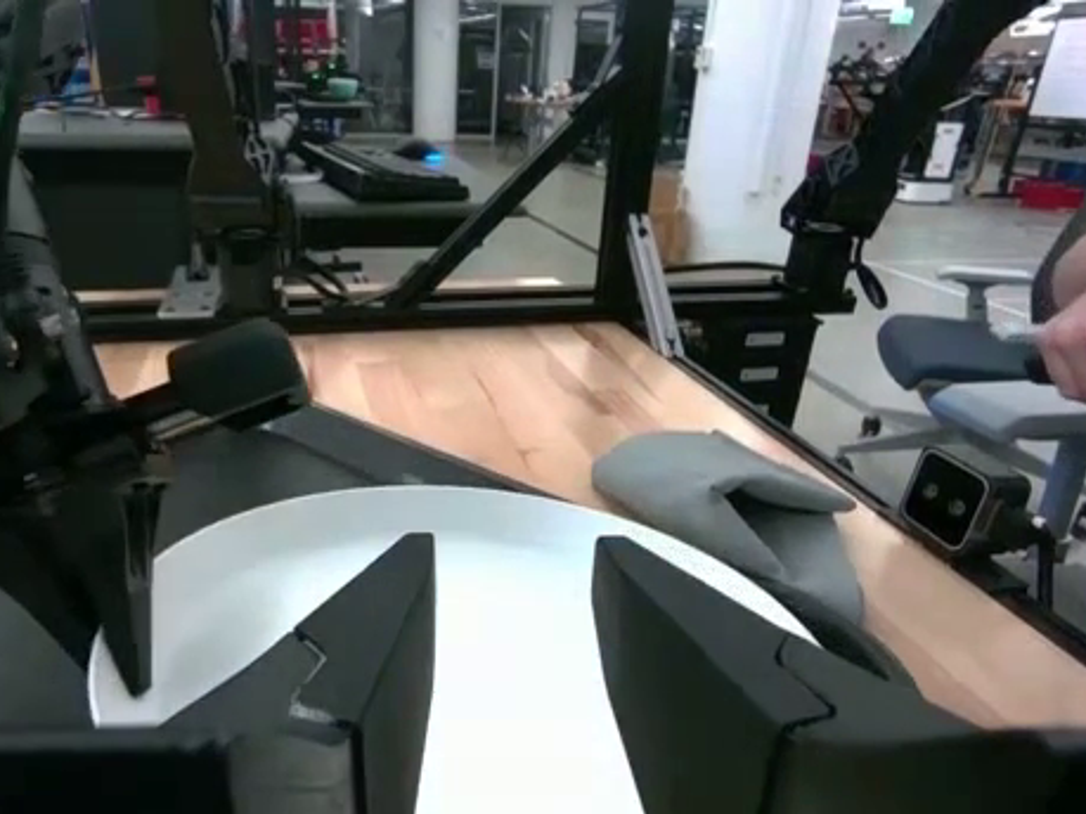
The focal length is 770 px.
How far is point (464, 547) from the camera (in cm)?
37.0
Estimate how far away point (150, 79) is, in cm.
121.3
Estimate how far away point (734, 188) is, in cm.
338.5
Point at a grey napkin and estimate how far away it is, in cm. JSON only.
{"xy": [694, 486], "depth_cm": 37.5}
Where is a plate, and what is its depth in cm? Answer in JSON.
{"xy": [526, 789], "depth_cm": 26.0}
